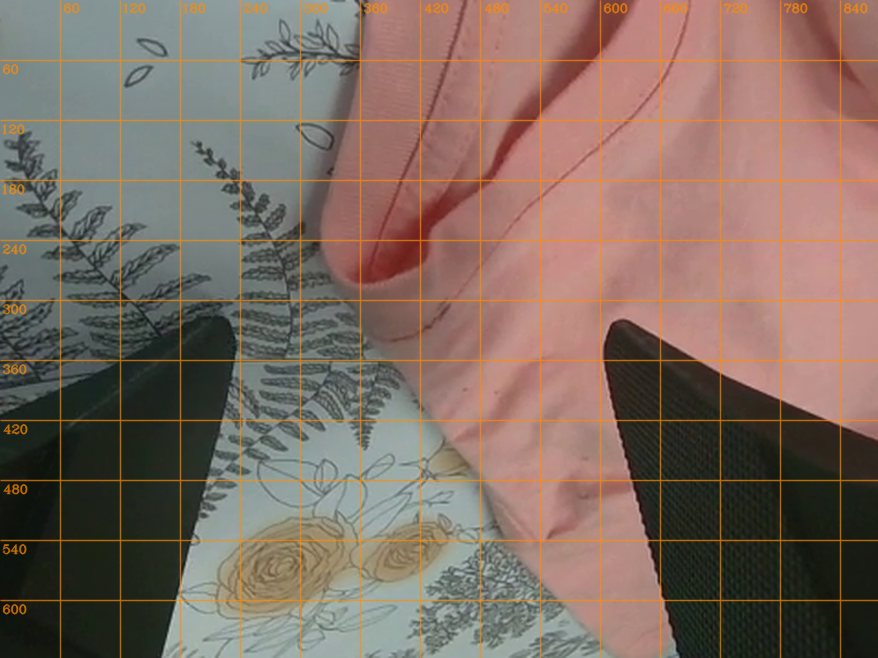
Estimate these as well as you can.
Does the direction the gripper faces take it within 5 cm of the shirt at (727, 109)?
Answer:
No
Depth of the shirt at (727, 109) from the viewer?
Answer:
Around 17.4 cm.
